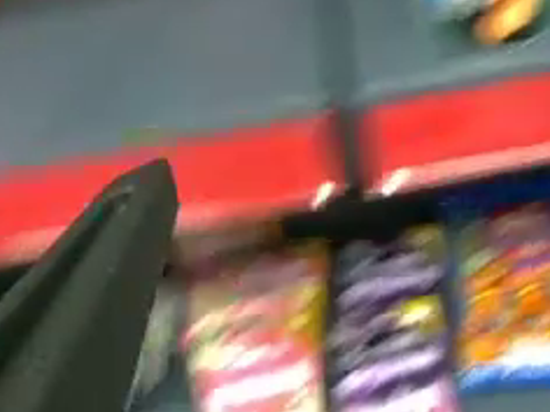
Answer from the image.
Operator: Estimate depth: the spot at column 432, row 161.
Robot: Relative to the camera, the spot at column 432, row 161 sits at a depth of 37.0 cm.
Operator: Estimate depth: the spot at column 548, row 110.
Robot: Relative to the camera, the spot at column 548, row 110 sits at a depth of 35.4 cm.
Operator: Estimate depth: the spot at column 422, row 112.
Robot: Relative to the camera, the spot at column 422, row 112 sits at a depth of 36.3 cm.
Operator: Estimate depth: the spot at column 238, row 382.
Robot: Relative to the camera, the spot at column 238, row 382 sits at a depth of 72.6 cm.
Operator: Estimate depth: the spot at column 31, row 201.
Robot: Relative to the camera, the spot at column 31, row 201 sits at a depth of 41.0 cm.
